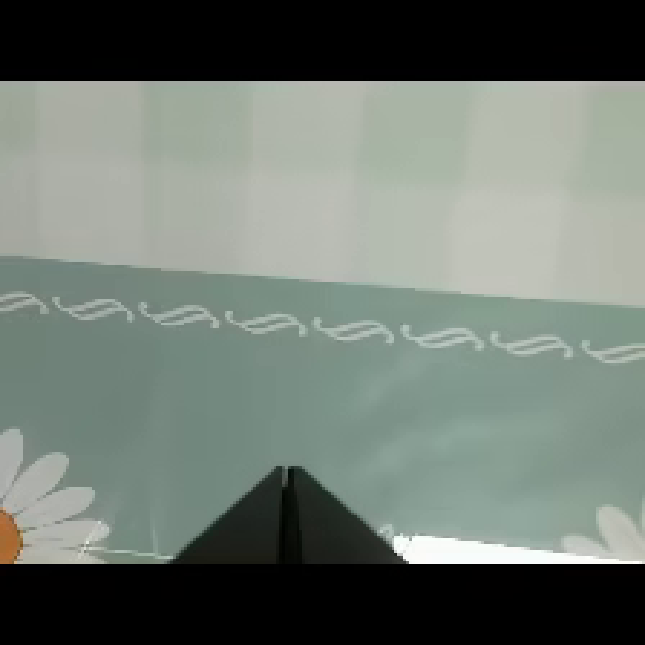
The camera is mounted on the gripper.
1. Tell me how far it is between pixel x=496, y=508 and pixel x=154, y=272.
(a) 18.7cm (b) 9.5cm
(a)
2. Range to pixel x=154, y=272?
(a) 15.8cm (b) 28.4cm (c) 91.5cm (d) 51.0cm
(b)
3. Say the depth of pixel x=171, y=254.
(a) 28.1cm (b) 53.2cm
(a)
4. How far away does pixel x=286, y=378 sit from the point where this was shot?
(a) 3.4cm (b) 14.3cm (c) 7.0cm (d) 29.6cm
(d)
